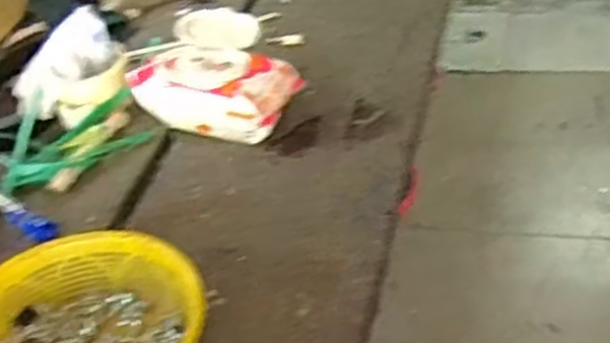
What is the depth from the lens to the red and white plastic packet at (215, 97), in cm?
86.3
